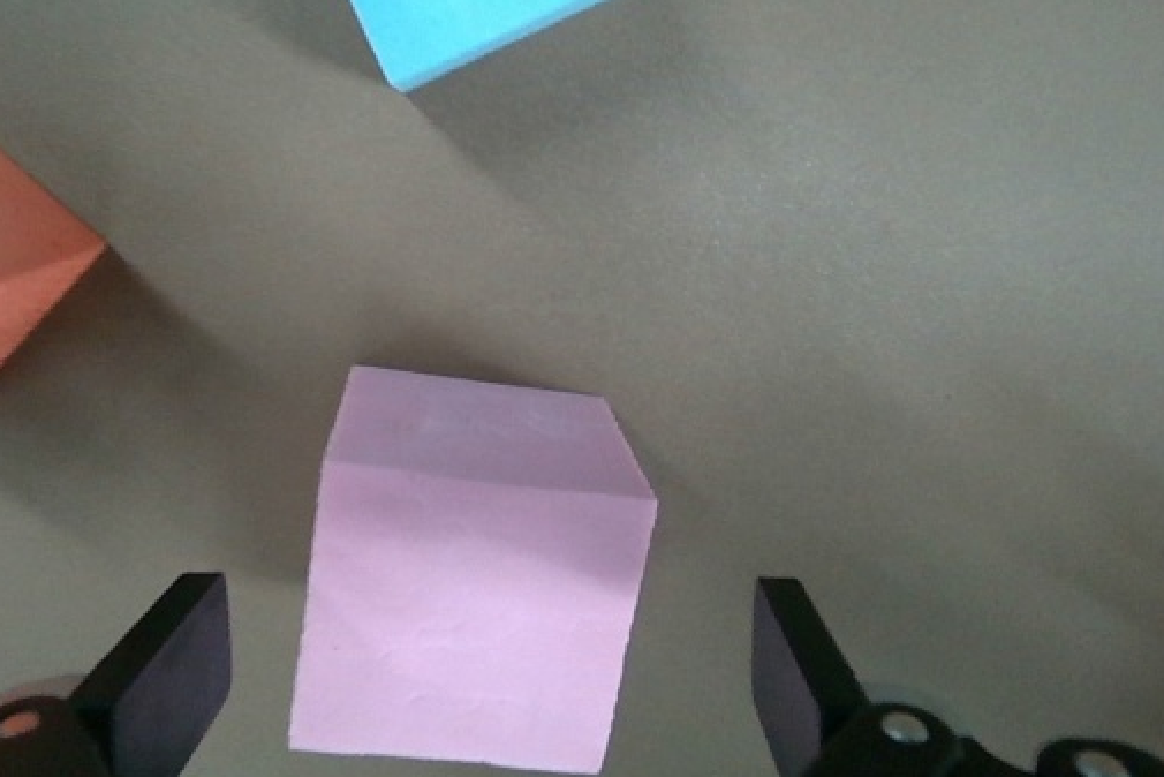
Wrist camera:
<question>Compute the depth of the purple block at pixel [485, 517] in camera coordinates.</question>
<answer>6.4 in</answer>
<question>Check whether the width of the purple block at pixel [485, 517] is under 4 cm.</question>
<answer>no</answer>
